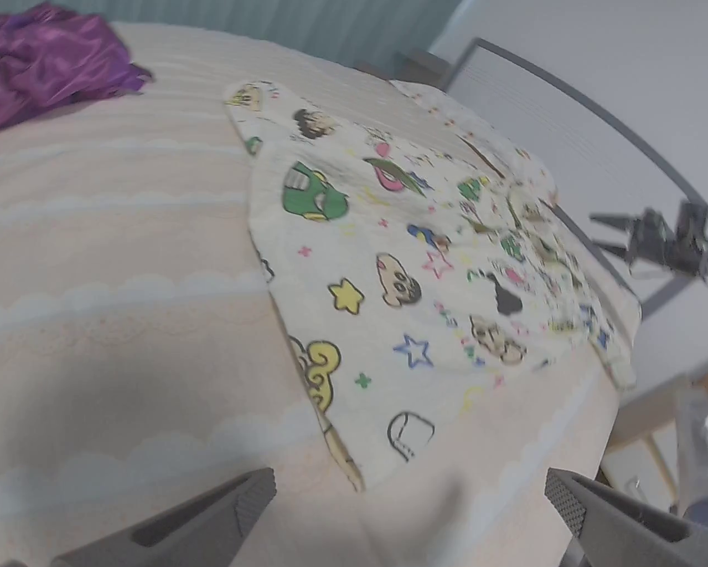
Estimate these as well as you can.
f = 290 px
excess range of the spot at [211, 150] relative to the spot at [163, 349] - 12.0 centimeters
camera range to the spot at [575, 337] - 26.8 centimeters
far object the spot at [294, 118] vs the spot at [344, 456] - the spot at [294, 118]
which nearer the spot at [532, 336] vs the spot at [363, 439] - the spot at [363, 439]
